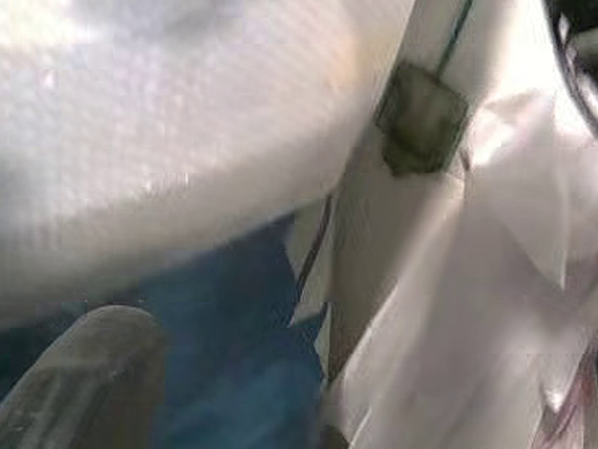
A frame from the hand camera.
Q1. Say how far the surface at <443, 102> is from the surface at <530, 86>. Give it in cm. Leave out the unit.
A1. 8.6

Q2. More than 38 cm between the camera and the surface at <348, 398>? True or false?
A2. True.

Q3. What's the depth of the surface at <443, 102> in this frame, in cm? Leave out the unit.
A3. 57.9

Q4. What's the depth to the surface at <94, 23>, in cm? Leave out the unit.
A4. 27.8

